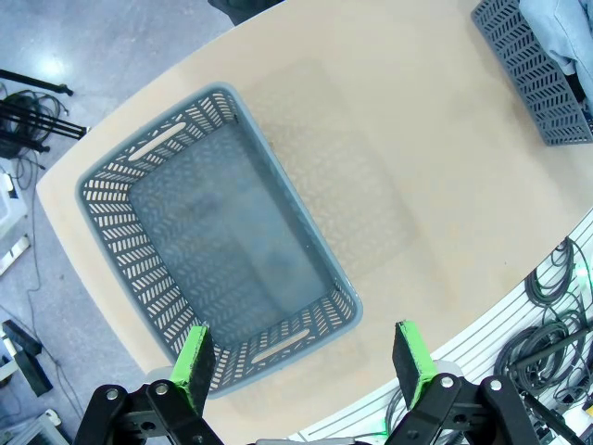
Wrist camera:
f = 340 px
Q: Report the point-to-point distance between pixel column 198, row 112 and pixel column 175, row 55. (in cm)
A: 117.8 cm.
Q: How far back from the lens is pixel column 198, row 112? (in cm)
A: 36.5 cm.
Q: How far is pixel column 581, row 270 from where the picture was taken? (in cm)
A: 63.2 cm.
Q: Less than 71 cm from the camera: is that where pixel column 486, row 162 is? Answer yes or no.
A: Yes.
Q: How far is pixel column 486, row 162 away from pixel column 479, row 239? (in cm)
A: 12.3 cm.
